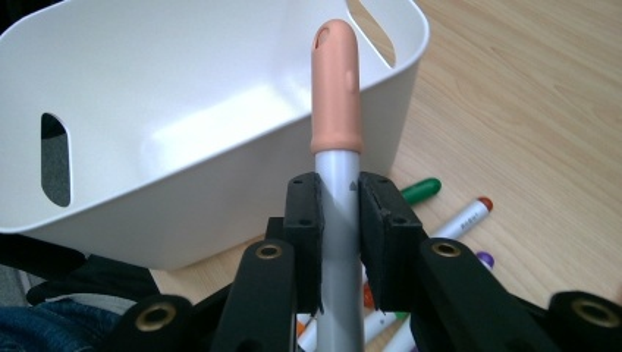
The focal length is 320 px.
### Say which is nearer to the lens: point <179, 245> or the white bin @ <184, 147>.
Point <179, 245>

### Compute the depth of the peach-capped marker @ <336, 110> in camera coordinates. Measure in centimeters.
9.1 cm

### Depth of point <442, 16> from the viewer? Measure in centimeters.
37.4 cm

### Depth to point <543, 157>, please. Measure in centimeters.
28.1 cm

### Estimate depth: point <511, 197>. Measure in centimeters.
27.0 cm

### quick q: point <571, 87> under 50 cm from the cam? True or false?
True

